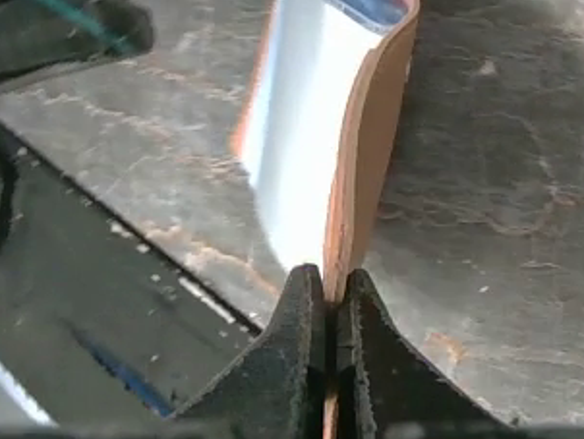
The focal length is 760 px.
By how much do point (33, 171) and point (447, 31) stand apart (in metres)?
0.228

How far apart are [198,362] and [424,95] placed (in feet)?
0.493

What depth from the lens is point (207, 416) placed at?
3.11 inches

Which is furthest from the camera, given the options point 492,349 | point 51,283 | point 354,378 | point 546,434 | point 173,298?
point 51,283

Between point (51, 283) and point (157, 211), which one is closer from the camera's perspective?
point (157, 211)

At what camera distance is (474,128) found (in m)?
0.225

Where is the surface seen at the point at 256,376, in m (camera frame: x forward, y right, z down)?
(0.093, -0.004, 0.019)

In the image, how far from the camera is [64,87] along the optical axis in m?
0.351

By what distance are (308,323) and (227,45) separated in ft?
0.626

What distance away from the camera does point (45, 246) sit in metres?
0.372

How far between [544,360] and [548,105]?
0.075m

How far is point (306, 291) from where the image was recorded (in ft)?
0.425

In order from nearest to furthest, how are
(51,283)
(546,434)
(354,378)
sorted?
(546,434)
(354,378)
(51,283)

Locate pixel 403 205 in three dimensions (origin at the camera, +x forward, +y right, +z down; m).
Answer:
(0.245, 0.036, -0.005)

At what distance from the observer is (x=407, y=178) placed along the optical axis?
24.3 centimetres

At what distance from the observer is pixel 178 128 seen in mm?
307

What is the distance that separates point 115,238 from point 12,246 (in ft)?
0.260

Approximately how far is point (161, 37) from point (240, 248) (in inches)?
3.58

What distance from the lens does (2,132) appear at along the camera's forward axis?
385 millimetres

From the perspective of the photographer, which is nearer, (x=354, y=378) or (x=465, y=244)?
(x=354, y=378)

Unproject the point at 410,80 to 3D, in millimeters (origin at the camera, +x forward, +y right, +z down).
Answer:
(236, 38, -44)

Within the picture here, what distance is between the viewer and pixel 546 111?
0.211 m

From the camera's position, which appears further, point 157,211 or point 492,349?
point 157,211
